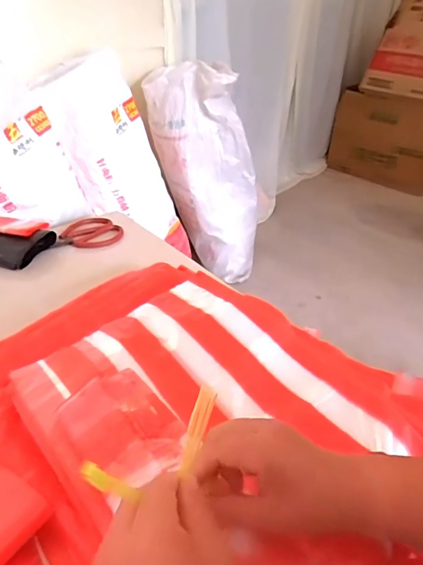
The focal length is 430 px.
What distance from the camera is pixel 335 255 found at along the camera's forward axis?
163.5cm

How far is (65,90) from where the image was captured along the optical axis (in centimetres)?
93.5

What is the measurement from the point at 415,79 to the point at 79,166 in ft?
5.628

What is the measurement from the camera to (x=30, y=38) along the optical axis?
1.464 metres

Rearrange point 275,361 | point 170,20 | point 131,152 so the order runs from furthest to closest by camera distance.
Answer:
point 170,20, point 131,152, point 275,361

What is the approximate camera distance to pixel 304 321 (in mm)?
1392

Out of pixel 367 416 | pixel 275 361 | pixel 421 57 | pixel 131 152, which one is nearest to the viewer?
pixel 367 416

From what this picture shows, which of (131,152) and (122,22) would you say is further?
(122,22)

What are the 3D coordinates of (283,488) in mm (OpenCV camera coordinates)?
(51, 147, 315)

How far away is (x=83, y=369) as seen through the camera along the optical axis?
472 mm

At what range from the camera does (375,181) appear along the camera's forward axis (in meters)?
2.331

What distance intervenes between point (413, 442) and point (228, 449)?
239mm

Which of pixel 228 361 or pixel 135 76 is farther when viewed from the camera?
pixel 135 76

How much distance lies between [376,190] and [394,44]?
2.263 feet

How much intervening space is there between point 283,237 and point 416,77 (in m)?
1.015

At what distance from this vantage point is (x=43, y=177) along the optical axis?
917 millimetres

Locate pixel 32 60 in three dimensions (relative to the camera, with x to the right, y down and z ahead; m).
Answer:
(-0.660, -0.820, 1.524)

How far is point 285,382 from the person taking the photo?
0.511m

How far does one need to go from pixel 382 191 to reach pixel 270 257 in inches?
40.42

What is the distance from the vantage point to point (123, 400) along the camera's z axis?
41.6cm

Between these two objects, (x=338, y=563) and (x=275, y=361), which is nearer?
(x=338, y=563)

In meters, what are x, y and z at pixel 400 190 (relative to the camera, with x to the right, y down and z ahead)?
(1.006, -0.498, 2.290)

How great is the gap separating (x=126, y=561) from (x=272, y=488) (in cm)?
11.6
